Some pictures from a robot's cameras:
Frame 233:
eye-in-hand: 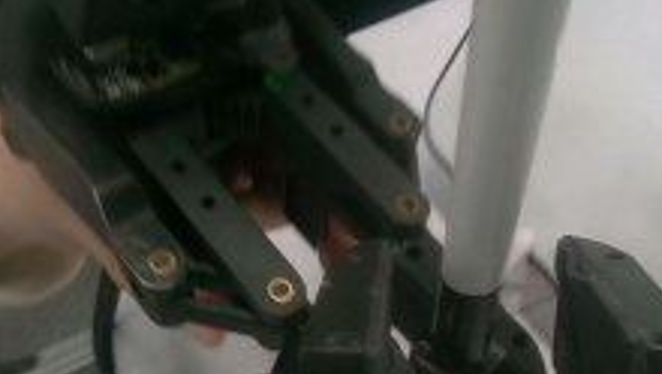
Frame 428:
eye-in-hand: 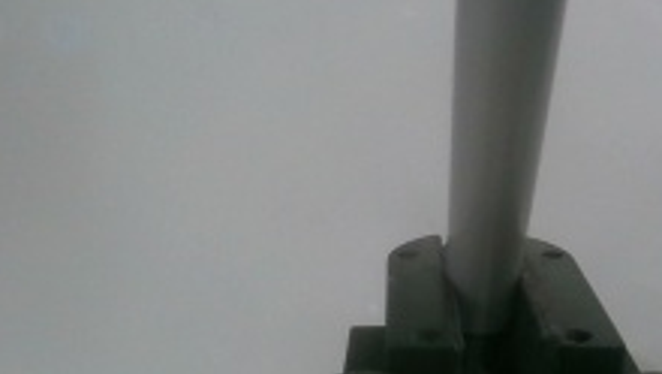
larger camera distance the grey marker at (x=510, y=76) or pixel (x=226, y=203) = pixel (x=226, y=203)
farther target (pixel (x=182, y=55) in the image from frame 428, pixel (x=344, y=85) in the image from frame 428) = pixel (x=182, y=55) in the image from frame 428
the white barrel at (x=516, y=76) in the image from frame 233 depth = 7 cm
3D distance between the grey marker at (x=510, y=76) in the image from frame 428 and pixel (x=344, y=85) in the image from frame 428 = 12 cm
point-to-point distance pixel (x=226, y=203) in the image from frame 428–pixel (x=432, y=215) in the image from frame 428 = 6 cm
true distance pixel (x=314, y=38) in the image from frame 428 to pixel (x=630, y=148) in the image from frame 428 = 10 cm
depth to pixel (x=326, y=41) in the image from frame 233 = 16 cm
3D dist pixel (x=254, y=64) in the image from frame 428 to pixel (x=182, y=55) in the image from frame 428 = 4 cm
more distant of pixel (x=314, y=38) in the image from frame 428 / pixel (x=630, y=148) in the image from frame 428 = pixel (x=314, y=38) in the image from frame 428
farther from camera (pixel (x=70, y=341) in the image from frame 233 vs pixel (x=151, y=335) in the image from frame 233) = pixel (x=70, y=341) in the image from frame 233
